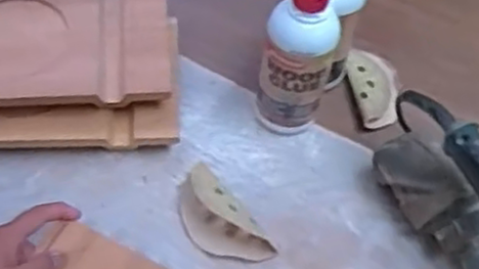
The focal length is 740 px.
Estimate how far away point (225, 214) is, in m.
0.71
